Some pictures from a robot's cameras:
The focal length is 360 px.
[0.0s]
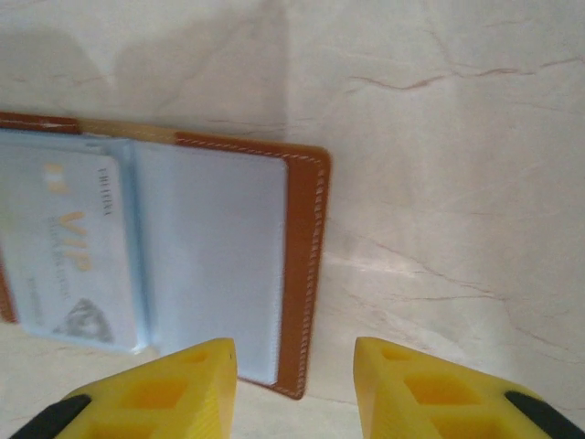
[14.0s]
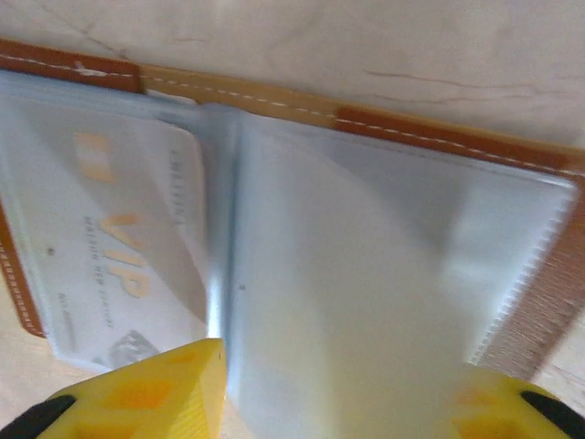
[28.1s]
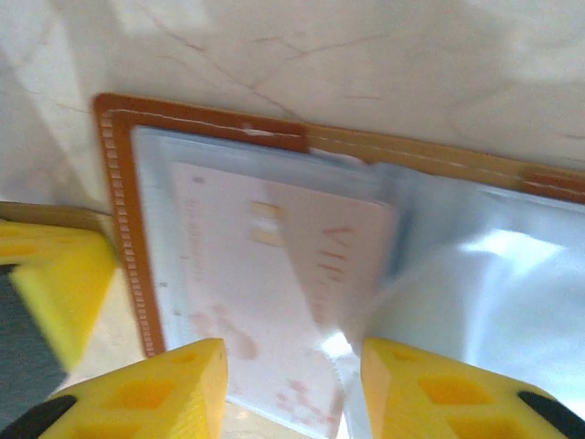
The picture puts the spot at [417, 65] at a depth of 2.7 in.
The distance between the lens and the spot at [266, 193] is 3.4 in.
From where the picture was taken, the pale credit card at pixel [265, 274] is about 3.8 in away.
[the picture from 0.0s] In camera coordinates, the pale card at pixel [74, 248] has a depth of 5.8 in.
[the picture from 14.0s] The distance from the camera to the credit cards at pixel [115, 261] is 4.0 in.
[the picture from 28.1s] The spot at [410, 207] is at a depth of 3.0 in.
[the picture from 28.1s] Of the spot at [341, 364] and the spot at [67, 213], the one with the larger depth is the spot at [67, 213].
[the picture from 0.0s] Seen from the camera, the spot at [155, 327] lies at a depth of 6.1 in.
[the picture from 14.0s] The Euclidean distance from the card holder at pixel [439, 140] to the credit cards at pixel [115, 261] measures 3.5 in.
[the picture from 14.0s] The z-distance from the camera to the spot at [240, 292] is 3.9 in.
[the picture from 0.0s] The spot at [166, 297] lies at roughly 5.8 in from the camera.
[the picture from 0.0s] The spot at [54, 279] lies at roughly 6.2 in from the camera.
